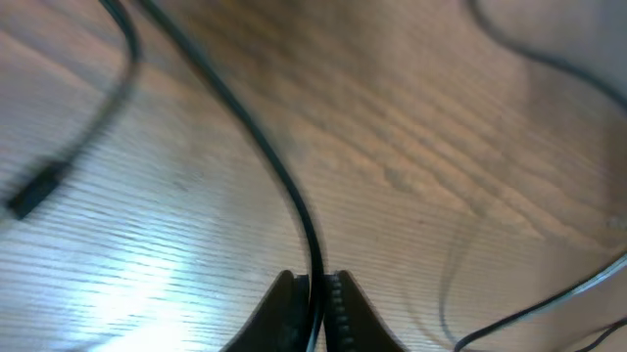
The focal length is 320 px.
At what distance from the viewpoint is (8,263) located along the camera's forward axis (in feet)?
0.47

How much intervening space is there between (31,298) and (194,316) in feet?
0.25

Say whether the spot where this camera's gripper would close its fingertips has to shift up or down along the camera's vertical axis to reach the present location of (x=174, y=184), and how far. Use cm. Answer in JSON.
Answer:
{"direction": "up", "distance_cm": 3.0}

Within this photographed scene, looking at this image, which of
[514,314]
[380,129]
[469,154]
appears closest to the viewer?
[380,129]

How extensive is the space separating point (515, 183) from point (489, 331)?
149 millimetres

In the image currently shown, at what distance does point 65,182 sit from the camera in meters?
0.14

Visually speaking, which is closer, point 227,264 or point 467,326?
point 227,264

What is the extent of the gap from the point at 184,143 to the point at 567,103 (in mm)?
310

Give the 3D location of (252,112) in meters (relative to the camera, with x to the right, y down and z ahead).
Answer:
(-0.034, -0.034, 0.170)

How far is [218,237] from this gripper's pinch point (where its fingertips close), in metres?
0.10

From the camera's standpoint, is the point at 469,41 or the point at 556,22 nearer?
the point at 469,41

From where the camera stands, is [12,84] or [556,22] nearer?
[12,84]

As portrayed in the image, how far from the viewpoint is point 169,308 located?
17.7 cm

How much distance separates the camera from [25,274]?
14.7cm

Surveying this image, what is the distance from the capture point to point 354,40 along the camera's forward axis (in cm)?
18.3

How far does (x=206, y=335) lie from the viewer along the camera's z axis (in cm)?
18.9

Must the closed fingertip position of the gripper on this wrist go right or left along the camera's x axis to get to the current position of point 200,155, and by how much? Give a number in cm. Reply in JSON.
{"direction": "left", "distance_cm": 5.9}

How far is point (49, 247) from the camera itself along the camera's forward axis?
14.8cm

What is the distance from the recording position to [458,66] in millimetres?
217

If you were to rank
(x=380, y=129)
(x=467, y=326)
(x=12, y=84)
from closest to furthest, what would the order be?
(x=12, y=84), (x=380, y=129), (x=467, y=326)

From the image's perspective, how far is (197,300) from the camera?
0.18 m

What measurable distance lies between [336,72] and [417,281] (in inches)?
6.71

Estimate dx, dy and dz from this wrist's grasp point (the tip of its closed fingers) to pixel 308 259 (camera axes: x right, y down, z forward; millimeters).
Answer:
(-4, 20, 111)

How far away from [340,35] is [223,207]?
0.383ft

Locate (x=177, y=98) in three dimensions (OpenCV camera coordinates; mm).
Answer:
(-67, -38, 154)

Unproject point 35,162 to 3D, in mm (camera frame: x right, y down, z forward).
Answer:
(-123, -6, 138)
